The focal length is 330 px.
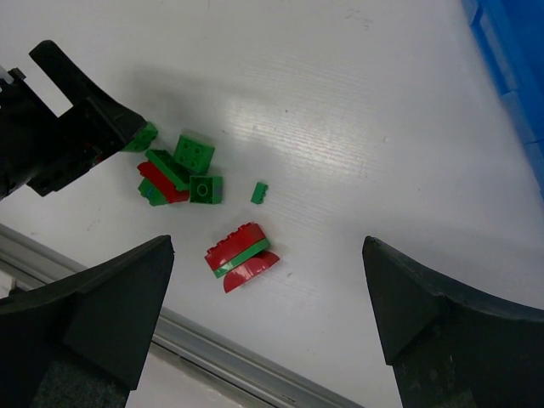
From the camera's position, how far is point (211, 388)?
416 millimetres

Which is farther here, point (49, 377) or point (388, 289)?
point (388, 289)

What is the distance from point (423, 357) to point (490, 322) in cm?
3.3

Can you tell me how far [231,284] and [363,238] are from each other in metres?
0.149

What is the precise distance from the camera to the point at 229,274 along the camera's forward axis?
0.363m

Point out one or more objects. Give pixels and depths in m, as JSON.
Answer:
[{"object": "metal rail", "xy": [212, 350], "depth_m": 0.422}]

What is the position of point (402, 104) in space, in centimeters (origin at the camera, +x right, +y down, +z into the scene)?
(11.9, -9.4, 32.1)

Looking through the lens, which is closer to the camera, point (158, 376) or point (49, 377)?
point (49, 377)

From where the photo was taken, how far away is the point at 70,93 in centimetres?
27.7

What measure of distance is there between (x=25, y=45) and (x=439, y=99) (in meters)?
0.552

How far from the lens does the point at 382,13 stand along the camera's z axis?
0.319m

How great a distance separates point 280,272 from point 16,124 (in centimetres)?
27.4

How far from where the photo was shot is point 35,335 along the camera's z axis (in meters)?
0.066

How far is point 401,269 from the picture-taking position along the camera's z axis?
0.102 metres

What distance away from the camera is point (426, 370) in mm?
85

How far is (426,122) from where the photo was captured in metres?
0.316

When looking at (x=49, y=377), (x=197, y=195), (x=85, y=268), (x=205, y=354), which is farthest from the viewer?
(x=85, y=268)

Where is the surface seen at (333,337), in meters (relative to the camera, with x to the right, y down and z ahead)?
(0.059, 0.148, 0.363)
